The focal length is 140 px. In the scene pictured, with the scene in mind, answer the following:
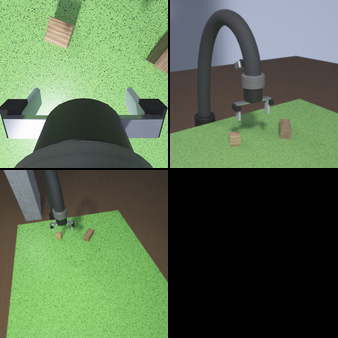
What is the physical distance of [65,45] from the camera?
0.221 metres

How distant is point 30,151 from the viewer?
364mm

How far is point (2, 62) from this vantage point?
27.0 cm

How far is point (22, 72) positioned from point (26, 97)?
5.7 centimetres

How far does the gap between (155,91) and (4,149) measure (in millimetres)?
402

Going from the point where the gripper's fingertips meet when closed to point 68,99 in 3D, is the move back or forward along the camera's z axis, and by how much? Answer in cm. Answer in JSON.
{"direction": "forward", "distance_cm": 14.1}

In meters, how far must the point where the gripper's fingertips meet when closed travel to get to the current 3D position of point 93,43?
0.132

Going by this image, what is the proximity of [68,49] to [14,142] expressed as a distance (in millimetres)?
276

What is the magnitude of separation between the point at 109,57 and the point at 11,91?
0.719 feet

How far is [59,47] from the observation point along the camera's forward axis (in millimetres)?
259

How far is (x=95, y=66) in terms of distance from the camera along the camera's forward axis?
0.900 ft

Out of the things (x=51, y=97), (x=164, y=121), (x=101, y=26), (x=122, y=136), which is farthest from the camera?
(x=164, y=121)

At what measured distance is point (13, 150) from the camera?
36.3cm

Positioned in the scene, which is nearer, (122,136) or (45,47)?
(122,136)

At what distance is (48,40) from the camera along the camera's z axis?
218mm

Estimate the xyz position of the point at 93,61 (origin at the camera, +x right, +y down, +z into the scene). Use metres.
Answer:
(0.020, -0.045, 0.270)

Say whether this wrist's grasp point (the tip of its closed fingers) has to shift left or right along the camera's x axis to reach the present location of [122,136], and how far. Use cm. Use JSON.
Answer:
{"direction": "right", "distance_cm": 2.1}

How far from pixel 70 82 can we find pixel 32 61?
8.6cm

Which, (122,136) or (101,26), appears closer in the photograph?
(122,136)

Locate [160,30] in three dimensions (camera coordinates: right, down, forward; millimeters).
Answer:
(139, -97, 249)

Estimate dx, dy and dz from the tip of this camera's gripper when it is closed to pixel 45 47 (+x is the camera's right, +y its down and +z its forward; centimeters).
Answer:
(-7.1, -8.4, 9.7)

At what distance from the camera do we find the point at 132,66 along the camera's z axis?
27.4 centimetres

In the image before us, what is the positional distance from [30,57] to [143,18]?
221 mm

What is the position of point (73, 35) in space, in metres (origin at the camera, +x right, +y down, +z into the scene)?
(-0.019, -0.090, 0.251)

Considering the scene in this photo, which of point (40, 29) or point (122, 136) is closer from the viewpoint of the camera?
point (122, 136)

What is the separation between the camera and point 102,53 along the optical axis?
26.4 centimetres

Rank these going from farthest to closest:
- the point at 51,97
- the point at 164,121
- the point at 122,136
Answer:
the point at 164,121
the point at 51,97
the point at 122,136
